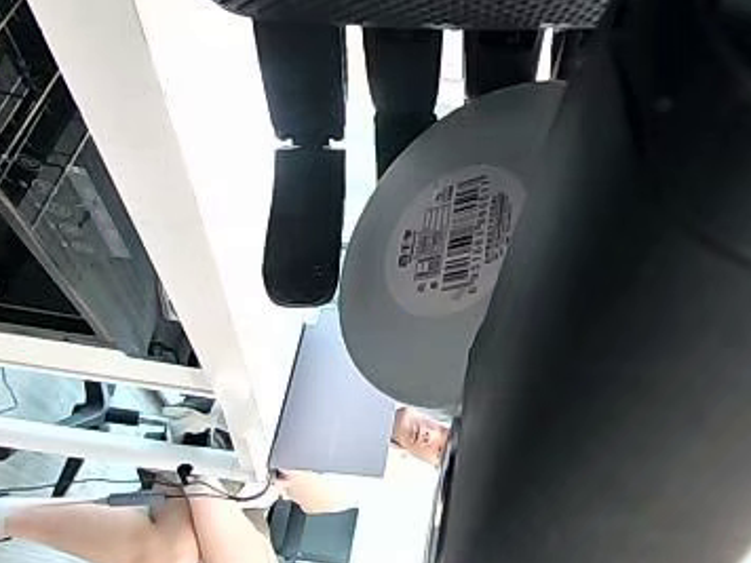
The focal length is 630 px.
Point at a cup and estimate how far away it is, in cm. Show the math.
Location: (441, 243)
Endpoints: (380, 391), (477, 97)
Span in pixels = sqrt((477 - 380)**2 + (391 - 97)**2) = 310 px
True span ~ 6.0 cm
Depth = focal length * true span / span in pixels = 630 * 6.0 / 310 = 12.2 cm
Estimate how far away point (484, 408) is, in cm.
6.4
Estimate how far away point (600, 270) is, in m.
0.050
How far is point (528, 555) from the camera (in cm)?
6.5
